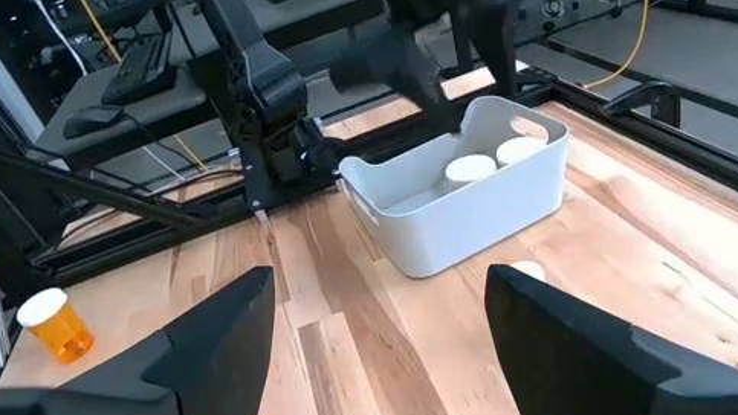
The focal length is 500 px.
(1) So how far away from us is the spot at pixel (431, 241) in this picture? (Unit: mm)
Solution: 429 millimeters from the camera.
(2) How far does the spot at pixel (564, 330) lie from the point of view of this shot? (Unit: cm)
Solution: Depth: 7.7 centimeters.
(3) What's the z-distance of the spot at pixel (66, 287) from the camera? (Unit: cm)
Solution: Roughly 59.5 centimeters from the viewpoint.
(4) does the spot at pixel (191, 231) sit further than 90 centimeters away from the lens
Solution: nope
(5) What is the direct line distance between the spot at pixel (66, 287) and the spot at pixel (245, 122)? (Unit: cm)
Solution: They're about 30.7 centimeters apart.
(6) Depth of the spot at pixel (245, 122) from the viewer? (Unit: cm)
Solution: About 57.3 centimeters.
